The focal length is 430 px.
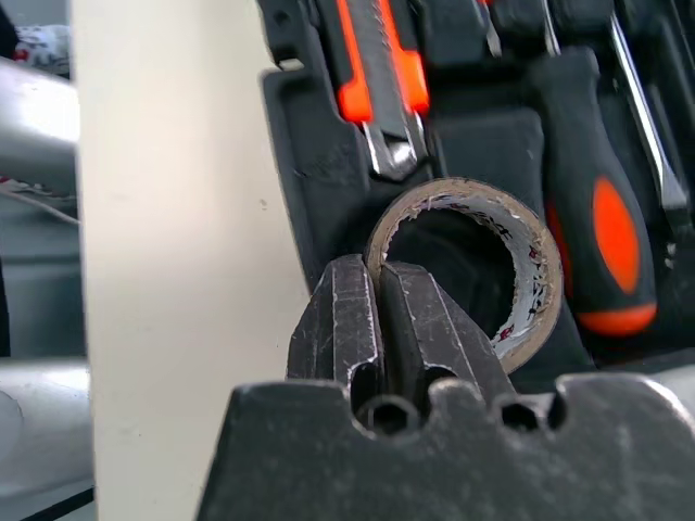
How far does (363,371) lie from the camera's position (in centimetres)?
6.1

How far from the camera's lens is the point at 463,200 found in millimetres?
110

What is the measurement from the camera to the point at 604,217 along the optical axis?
0.129 m

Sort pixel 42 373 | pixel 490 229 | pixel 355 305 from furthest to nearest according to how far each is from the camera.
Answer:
1. pixel 42 373
2. pixel 490 229
3. pixel 355 305

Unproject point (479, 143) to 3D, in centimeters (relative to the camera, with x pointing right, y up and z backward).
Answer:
(4.4, 3.6, -13.5)

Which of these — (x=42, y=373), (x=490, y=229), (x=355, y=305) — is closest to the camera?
(x=355, y=305)

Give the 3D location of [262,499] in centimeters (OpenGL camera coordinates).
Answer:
(-0.7, -2.3, -4.0)

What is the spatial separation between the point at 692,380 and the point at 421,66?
121 mm

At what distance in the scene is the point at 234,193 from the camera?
14.5 centimetres

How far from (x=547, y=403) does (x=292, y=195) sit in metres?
0.095

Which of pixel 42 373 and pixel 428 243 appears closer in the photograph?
pixel 428 243

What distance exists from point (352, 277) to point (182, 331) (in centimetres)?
7.9

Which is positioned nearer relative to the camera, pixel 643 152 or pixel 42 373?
pixel 643 152

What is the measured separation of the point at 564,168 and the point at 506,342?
0.208 feet

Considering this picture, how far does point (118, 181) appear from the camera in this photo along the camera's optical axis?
0.483ft

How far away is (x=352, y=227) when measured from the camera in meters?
0.128

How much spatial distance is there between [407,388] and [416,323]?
1.0 cm

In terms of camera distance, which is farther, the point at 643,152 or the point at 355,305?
the point at 643,152

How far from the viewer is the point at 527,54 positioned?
0.146 m

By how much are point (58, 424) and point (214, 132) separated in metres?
0.226

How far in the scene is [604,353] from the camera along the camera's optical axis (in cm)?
13.1

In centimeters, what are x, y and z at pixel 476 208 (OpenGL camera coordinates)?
(3.6, 1.3, -11.3)

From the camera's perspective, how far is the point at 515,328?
109mm
